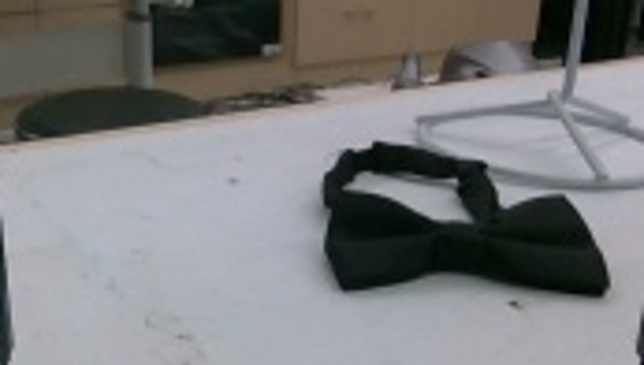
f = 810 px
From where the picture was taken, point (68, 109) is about 128.3 cm away.
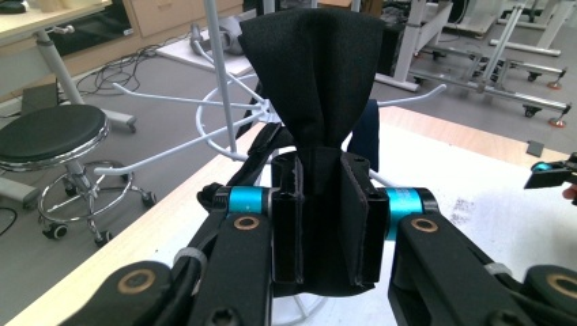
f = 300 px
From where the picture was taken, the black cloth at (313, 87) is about 8.3 cm away.
